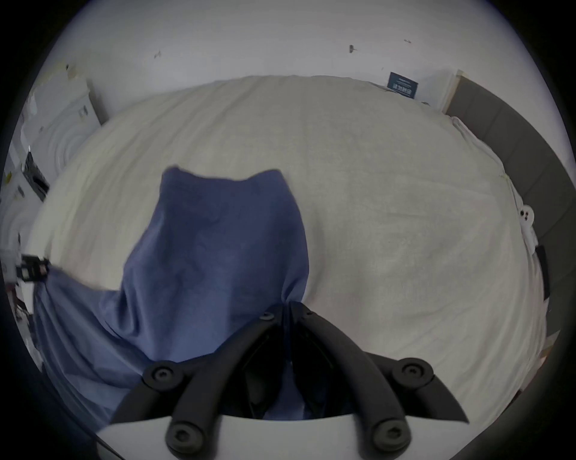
Input: What's the spatial distance between the spot at [201, 103] and the spot at [338, 279] (centimetres)? Return JSON.
Output: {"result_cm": 47.0}
Input: Could you figure out which of the spot at [215, 180] and the spot at [338, 279] is farther away? Return JSON.
Output: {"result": "spot at [215, 180]"}
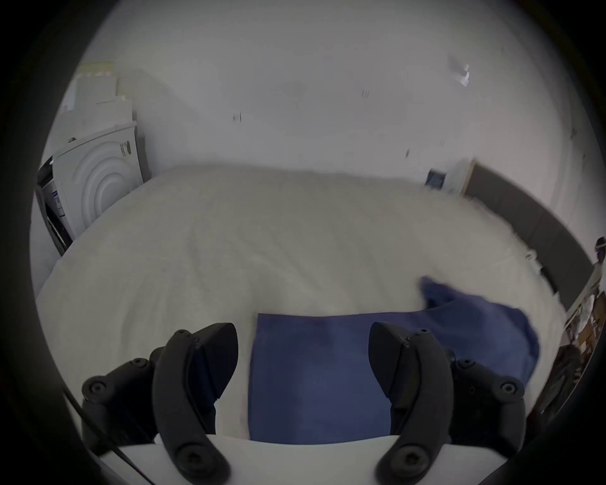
Input: What's the spatial distance between the spot at [454, 202] and the spot at [207, 288] (centimetres)? Return JSON.
Output: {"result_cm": 118.9}
Input: Could you figure out which of the spot at [310, 278] and the spot at [226, 110] is farther away? Return JSON.
Output: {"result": "spot at [226, 110]"}
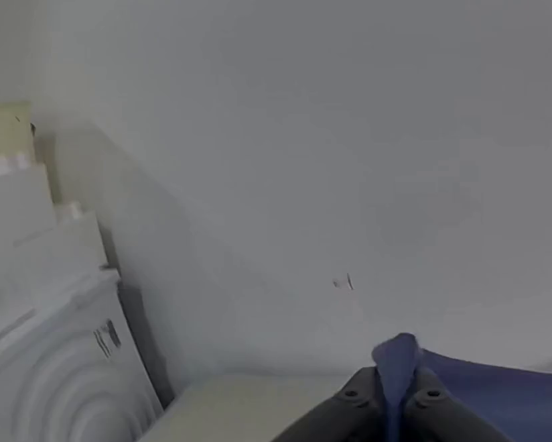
Input: What's the spatial distance between the spot at [137, 27] and the spot at [463, 266] (centimetres)? Return JSON.
Output: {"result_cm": 105.3}
Input: Could you figure out which of the spot at [78, 114] and the spot at [463, 266] is farther away? Return JSON.
Output: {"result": "spot at [78, 114]"}
